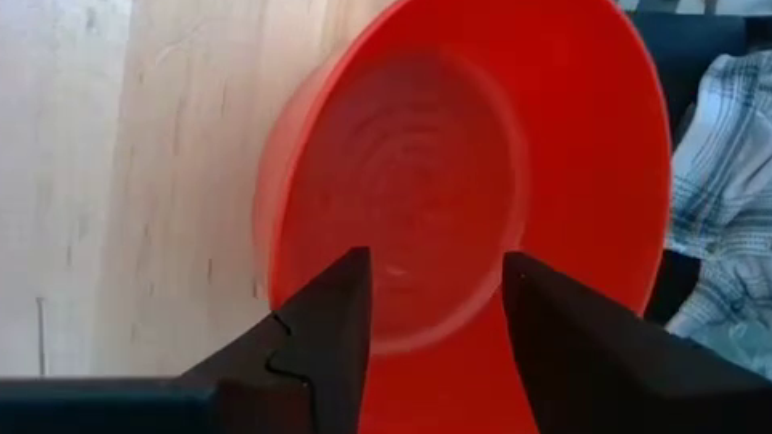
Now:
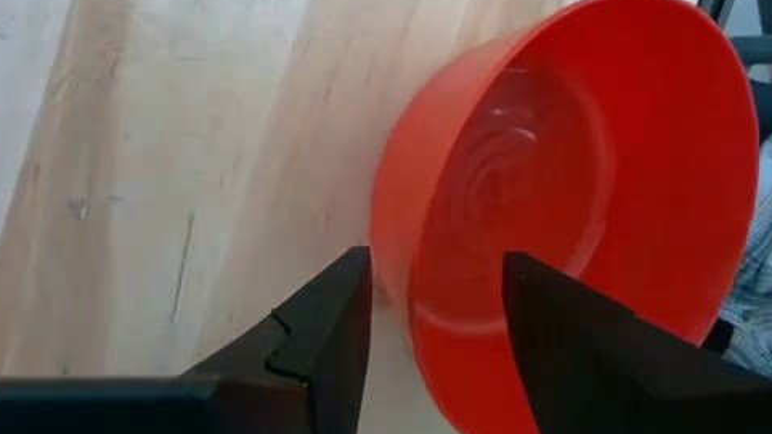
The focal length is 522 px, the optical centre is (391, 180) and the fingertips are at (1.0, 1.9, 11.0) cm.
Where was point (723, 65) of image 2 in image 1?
[610, 23]
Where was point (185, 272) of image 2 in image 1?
[46, 357]
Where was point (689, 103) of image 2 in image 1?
[591, 68]
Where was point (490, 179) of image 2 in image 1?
[394, 186]
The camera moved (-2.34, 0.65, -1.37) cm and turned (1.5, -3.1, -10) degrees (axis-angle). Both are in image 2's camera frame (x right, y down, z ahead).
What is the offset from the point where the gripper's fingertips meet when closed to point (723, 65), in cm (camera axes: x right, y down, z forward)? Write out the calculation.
Same point in image 1: (610, 23)
Lens distortion: small
Corrected for the turn = (610, 23) rotated by (-1.5, 3.1, 10) degrees = (666, 77)
Shift in x = 666 - 723 = -57 px
Pixels from centre = 666 - 391 = 275 px
Depth = (focal length × move right - pixels from centre × move ahead) / shift = (522 × (-2.34) - 275 × (-1.37)) / (-57) = (-1221.48 - (-376.75)) / (-57) = -844.73 / (-57) = 14.8 cm
Right of the camera = (x - centre x) × depth / focal length = (723 - 391) × 14.8 / 522 = 9.4 cm
Down from the camera = (y - centre y) × depth / focal length = (65 - 180) × 14.8 / 522 = -3.3 cm
From the fingertips = (right, down, depth) - fingertips = (9.4, -3.3, 14.8) - (1.0, 1.9, 11.0) = (8.4, -5.2, 3.8) cm
Is that point where the fingertips would close? no
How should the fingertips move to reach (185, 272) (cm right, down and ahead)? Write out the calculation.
Same point in image 1: (46, 357)
Lens distortion: small
Corrected for the turn = (46, 357) rotated by (-1.5, 3.1, 10) degrees = (57, 307)
Shift in x = 57 - 185 = -128 px
Pixels from centre = 57 - 391 = -334 px
Depth = (focal length × move right - pixels from centre × move ahead) / shift = (522 × (-2.34) - (-334) × (-1.37)) / (-128) = (-1221.48 - 457.58) / (-128) = -1679.06 / (-128) = 13.1 cm
Right of the camera = (x - centre x) × depth / focal length = (185 - 391) × 13.1 / 522 = -5.2 cm
Down from the camera = (y - centre y) × depth / focal length = (272 - 180) × 13.1 / 522 = 2.3 cm
From the fingertips = (right, down, depth) - fingertips = (-5.2, 2.3, 13.1) - (1.0, 1.9, 11.0) = (-6.2, 0.4, 2.1) cm
Is that point where the fingertips would close? no
